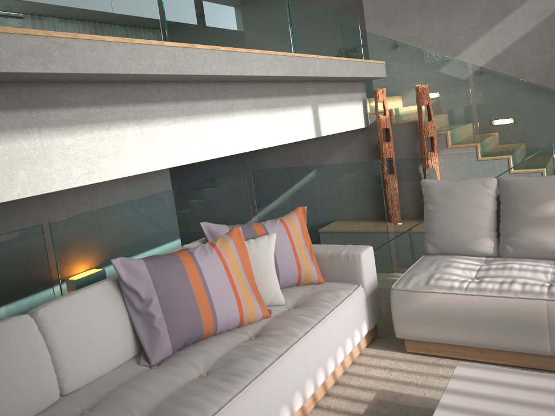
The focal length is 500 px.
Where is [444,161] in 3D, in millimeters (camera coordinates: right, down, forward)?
(1311, -363, 3903)

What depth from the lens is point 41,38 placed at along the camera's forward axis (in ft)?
7.45

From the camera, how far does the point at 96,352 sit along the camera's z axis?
2.29m

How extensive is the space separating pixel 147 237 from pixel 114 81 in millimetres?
1337

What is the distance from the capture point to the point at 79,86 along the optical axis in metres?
2.77

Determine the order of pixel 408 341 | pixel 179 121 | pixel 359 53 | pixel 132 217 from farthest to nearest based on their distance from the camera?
pixel 359 53, pixel 132 217, pixel 179 121, pixel 408 341

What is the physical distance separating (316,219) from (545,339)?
2411 millimetres

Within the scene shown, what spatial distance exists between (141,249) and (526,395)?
2717 millimetres

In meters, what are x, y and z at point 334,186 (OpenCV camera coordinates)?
(0.50, -0.19, 4.47)

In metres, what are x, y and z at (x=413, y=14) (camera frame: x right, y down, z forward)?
(1.97, -2.80, 7.04)

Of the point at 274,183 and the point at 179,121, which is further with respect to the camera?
the point at 274,183

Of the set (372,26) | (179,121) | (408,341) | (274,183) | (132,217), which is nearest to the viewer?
(408,341)

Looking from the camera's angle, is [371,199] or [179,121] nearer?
[179,121]

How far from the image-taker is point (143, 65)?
2.78 metres

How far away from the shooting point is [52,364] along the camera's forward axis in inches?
83.7

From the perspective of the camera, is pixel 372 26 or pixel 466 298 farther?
pixel 372 26

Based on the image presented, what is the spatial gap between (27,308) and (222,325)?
134 centimetres

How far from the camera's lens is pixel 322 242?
4.65m

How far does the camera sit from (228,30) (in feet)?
12.4

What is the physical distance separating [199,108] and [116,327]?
5.80 ft

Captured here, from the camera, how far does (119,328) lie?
242 cm

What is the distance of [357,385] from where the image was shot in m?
2.69

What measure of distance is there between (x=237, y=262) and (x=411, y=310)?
3.29 ft
